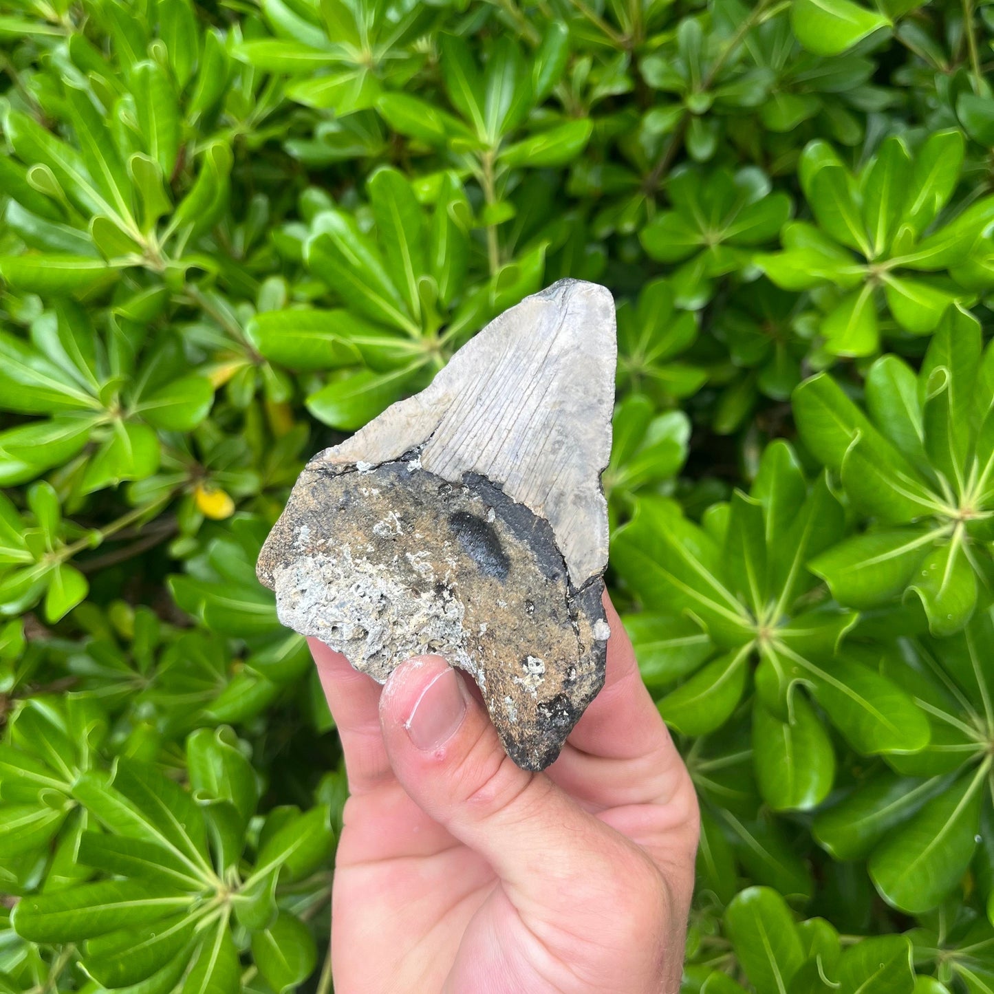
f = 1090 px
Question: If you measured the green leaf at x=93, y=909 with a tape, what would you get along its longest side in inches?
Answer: 2.4 inches

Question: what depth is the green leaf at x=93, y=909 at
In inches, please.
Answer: 15.0 inches

